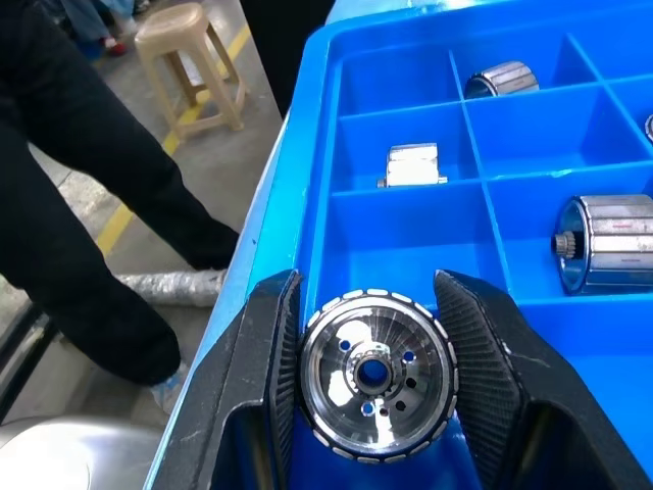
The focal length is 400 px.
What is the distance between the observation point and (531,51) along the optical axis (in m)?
0.18

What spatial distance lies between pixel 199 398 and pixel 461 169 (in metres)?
0.15

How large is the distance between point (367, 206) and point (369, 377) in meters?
0.07

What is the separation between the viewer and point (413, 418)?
0.08 m

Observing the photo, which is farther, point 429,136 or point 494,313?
point 429,136

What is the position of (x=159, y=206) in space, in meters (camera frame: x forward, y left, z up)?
(0.832, 0.330, 0.089)

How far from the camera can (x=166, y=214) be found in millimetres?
845

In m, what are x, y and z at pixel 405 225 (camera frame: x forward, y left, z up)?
(0.152, -0.032, 0.009)

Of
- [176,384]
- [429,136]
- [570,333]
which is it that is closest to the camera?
[570,333]

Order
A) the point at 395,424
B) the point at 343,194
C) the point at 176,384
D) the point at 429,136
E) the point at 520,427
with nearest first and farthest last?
the point at 520,427 → the point at 395,424 → the point at 343,194 → the point at 429,136 → the point at 176,384

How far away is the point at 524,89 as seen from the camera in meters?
0.17

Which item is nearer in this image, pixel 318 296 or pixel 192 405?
pixel 192 405

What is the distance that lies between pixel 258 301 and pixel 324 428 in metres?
0.03

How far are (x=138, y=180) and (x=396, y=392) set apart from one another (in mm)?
807

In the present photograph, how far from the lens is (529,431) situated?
0.201 ft

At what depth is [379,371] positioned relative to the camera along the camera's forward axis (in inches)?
3.41

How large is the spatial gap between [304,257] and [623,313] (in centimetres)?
8.8

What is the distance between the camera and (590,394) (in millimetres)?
60

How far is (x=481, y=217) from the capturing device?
0.469ft

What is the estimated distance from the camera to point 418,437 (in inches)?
3.25

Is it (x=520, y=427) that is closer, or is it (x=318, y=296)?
(x=520, y=427)

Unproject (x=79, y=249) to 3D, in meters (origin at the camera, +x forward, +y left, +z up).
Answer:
(0.660, 0.394, 0.001)

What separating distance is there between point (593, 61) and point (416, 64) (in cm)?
7.9
